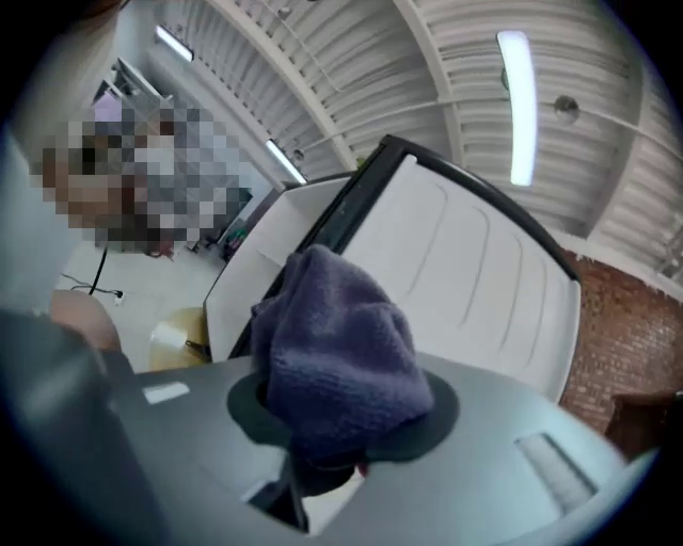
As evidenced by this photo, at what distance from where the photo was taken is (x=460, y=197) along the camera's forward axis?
134 mm

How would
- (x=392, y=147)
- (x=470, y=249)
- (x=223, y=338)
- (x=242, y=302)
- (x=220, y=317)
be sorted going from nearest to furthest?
(x=470, y=249) < (x=392, y=147) < (x=223, y=338) < (x=220, y=317) < (x=242, y=302)

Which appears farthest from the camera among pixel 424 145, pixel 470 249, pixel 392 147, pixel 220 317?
pixel 424 145

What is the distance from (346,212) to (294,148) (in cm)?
347.4

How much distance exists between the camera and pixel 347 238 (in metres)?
0.128

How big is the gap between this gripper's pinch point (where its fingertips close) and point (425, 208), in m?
0.137

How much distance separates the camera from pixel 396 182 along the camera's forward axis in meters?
0.139

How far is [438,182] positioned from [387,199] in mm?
64

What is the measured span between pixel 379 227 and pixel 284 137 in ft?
11.484

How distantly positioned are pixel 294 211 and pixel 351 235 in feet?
1.441

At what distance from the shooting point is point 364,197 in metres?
0.132

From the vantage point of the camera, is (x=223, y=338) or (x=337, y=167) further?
(x=337, y=167)

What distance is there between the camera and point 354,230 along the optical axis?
5.00 inches

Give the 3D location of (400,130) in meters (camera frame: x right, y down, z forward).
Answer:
(0.678, -1.577, 1.484)

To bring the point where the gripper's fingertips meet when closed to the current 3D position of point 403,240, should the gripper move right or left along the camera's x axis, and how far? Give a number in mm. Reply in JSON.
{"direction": "right", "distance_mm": 58}

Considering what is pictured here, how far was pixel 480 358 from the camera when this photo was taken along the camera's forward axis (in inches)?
3.94

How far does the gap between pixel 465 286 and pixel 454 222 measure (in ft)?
0.193

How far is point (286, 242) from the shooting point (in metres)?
0.517

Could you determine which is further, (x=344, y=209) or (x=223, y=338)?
(x=223, y=338)

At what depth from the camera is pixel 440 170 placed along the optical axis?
145 mm

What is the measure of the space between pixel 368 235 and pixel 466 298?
94 millimetres

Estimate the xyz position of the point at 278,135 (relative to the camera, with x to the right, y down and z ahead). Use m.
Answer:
(-1.241, -2.504, 2.473)

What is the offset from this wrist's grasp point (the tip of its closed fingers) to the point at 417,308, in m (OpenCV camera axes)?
(0.069, -0.018, 0.016)

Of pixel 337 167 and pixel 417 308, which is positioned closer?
pixel 417 308

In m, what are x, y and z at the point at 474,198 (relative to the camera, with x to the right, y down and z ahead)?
(0.138, -0.070, 0.133)

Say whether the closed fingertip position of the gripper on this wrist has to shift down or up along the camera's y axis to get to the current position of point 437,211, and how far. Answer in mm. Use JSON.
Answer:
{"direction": "up", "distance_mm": 103}

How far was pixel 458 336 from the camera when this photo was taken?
11.1 centimetres
